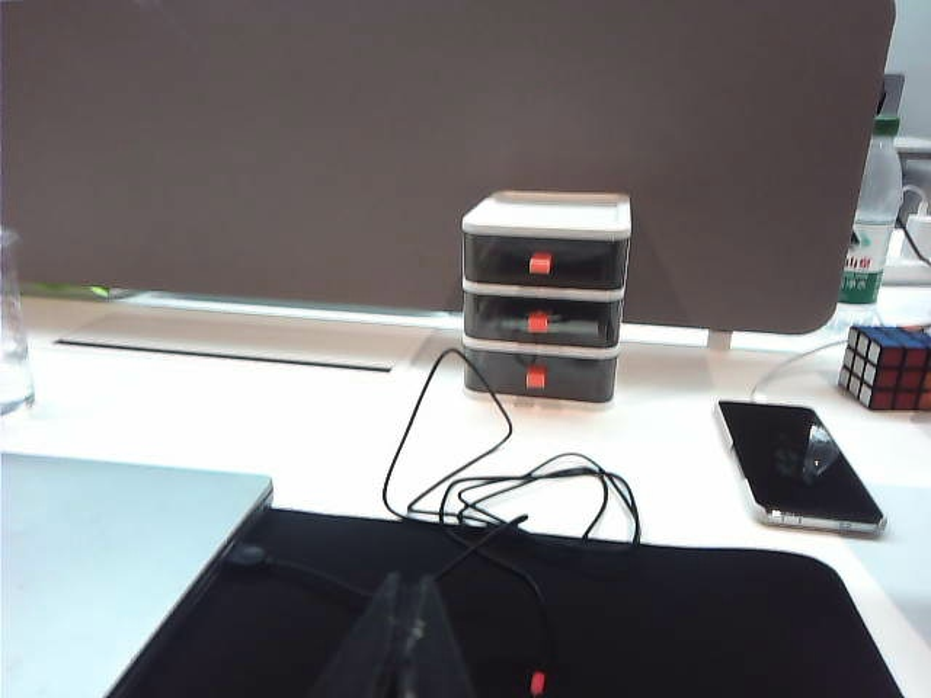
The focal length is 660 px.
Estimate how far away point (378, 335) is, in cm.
72.7
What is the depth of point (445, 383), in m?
0.61
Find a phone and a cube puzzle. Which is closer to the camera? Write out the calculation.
Phone: pixel (799, 460), depth ~ 47.2 cm
Cube puzzle: pixel (888, 368), depth ~ 55.4 cm
Compare the depths: 47.2 < 55.4
Closer: phone
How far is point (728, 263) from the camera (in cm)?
65.9
